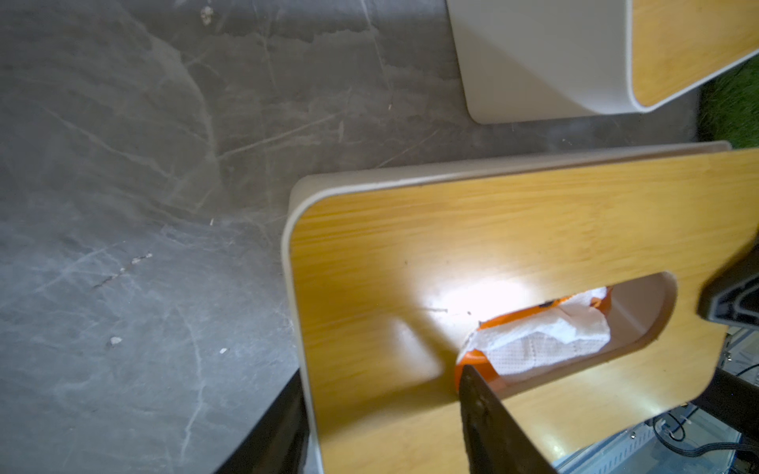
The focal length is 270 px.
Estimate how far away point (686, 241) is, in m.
0.113
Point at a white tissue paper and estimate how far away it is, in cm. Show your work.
Pixel: (565, 333)
Edge pixels: (529, 316), (546, 365)
Size in the image = √((546 − 529)² + (365 − 316)²) = 52 px
Actual size ≈ 2.3 cm
Depth = focal length × actual size ÷ size in the image = 270 × 2.3 ÷ 52 = 11.9 cm
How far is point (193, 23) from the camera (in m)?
0.120
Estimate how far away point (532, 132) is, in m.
0.202
